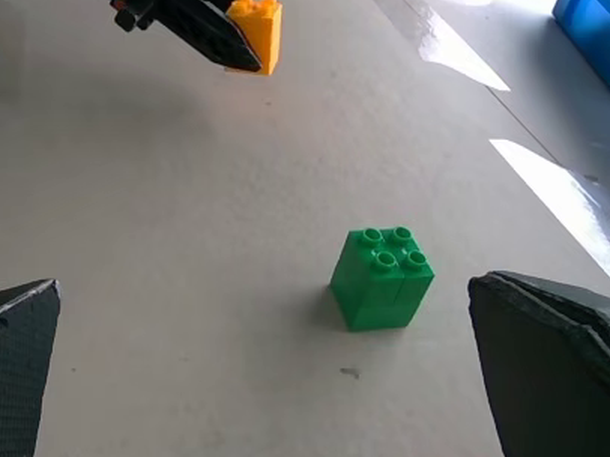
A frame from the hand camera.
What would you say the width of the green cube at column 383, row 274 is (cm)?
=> 4.8
